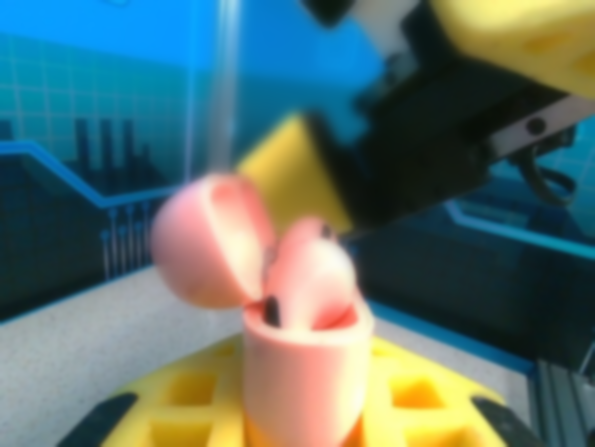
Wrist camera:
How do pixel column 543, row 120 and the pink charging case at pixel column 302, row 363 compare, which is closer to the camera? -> Looks like the pink charging case at pixel column 302, row 363.
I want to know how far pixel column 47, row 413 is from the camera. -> Around 404mm.
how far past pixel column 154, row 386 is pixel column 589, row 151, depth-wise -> Depth difference is 470mm.
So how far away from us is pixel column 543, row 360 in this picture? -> Roughly 620mm.
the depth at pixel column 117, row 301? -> I'd estimate 625mm.
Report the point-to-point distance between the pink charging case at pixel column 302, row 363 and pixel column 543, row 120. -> Around 123mm.
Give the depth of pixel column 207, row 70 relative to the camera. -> About 782mm from the camera.
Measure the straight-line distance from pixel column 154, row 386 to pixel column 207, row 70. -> My estimate is 822mm.
